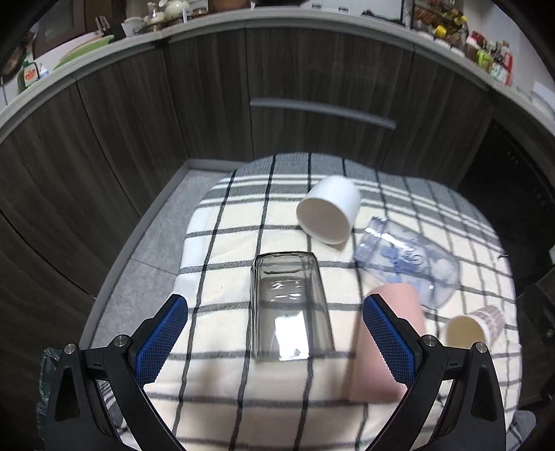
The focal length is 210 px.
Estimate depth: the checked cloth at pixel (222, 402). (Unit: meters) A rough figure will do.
0.15 m
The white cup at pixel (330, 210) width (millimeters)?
61 mm
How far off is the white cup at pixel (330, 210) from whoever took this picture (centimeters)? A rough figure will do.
22 cm
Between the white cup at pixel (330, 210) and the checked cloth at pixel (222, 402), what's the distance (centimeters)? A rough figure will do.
22 cm
